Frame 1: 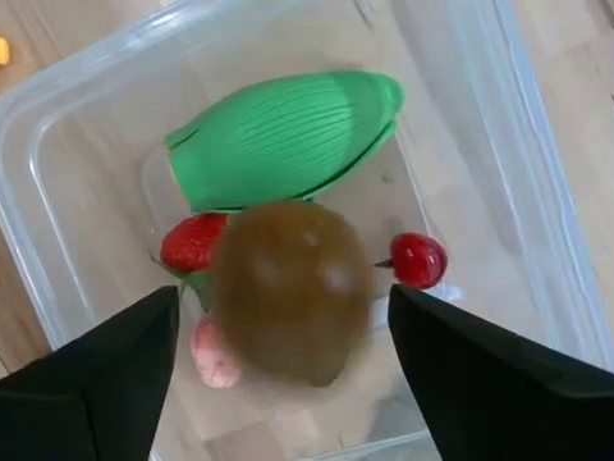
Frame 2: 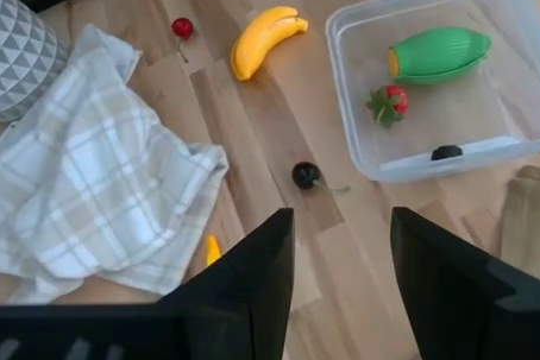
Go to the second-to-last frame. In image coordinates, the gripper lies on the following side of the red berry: left.
